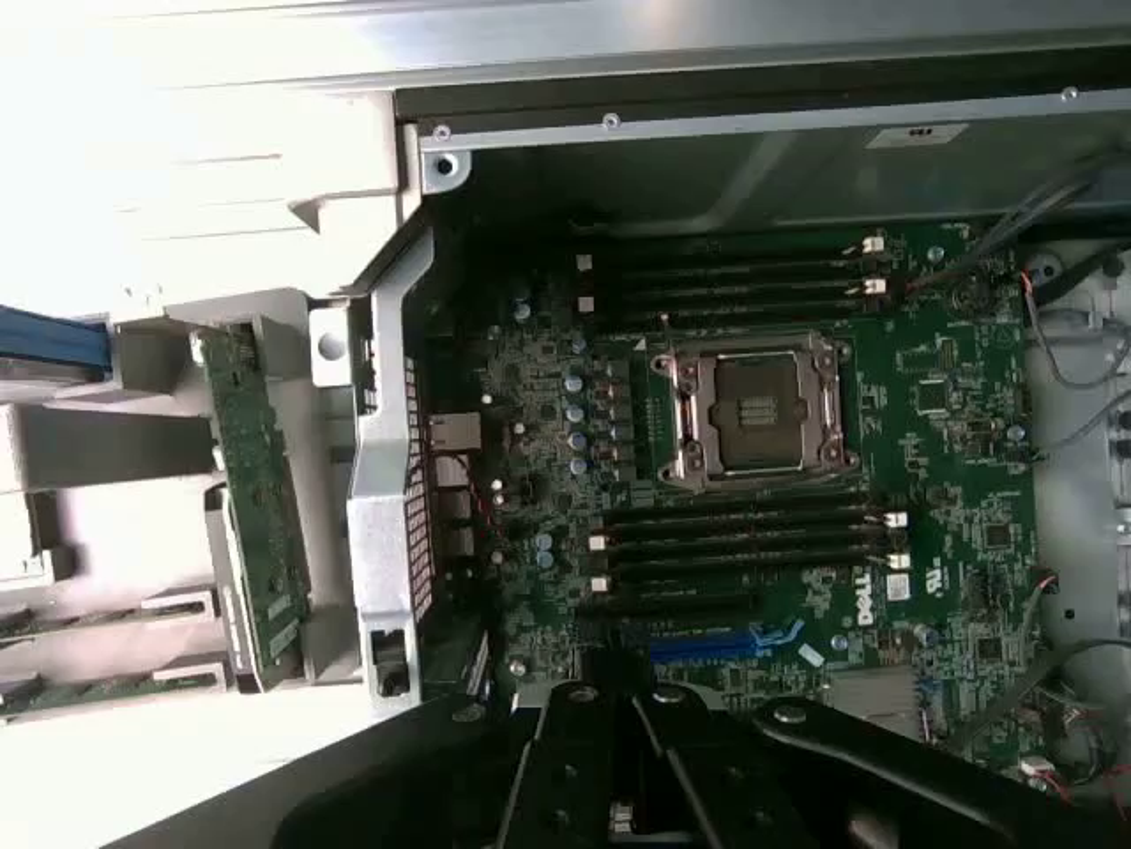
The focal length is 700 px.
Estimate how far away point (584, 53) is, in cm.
19.1
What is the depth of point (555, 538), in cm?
35.4
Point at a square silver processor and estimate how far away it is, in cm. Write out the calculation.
Pixel: (755, 402)
Opposite edges: (675, 420), (840, 403)
Size in the image = sqrt((840 - 675)^2 + (420 - 403)^2) = 166 px
True size ≈ 8.5 cm
Depth = focal length * true size / size in the image = 700 * 8.5 / 166 = 35.8 cm
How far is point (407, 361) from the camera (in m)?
0.223
